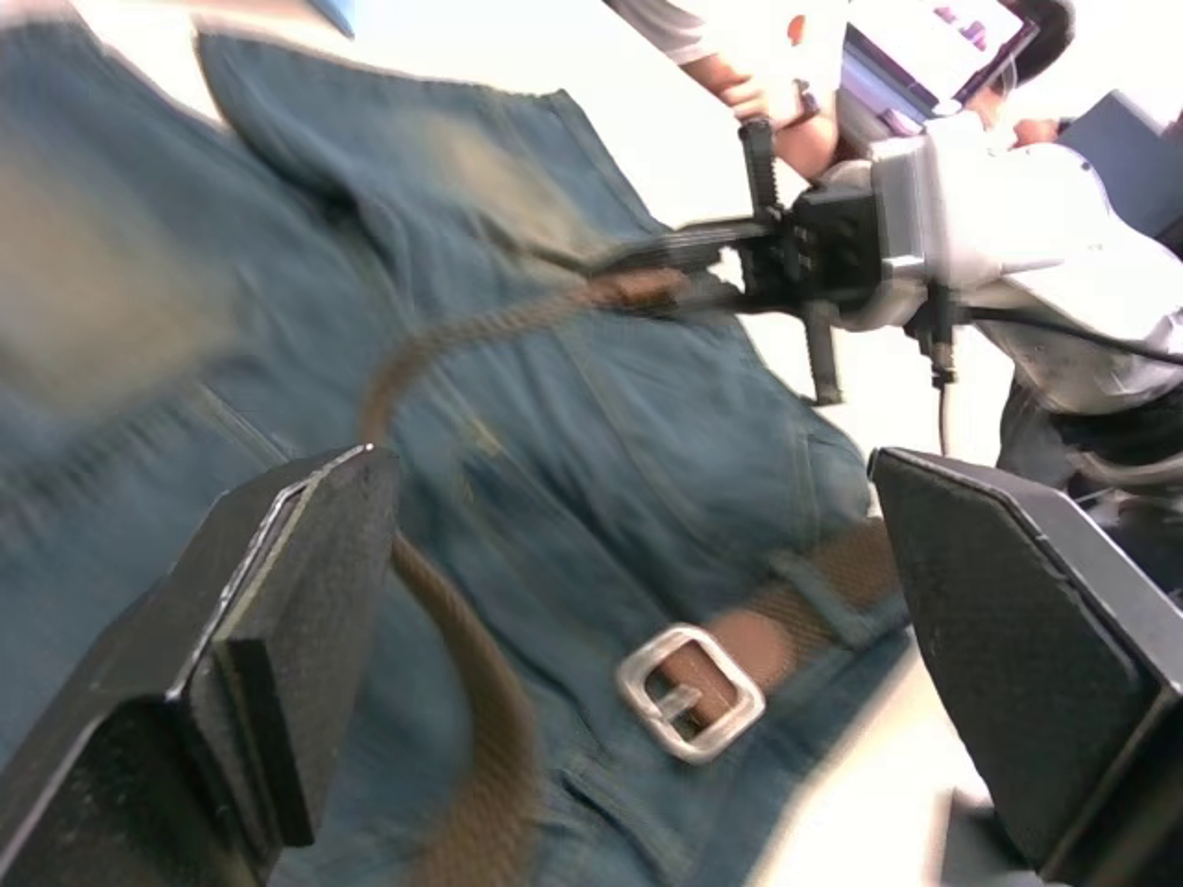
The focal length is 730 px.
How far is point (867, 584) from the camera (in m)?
0.341
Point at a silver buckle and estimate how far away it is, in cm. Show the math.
Position in the image: (658, 712)
Edge pixels: (645, 644), (733, 741)
Apparent span = √((733 − 645)² + (741 − 644)²) = 131 px
Real span ≈ 5.0 cm
Distance from the camera = focal length × real span ÷ apparent span = 730 × 5.0 ÷ 131 = 27.9 cm
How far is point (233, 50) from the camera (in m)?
0.427
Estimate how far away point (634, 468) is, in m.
0.371
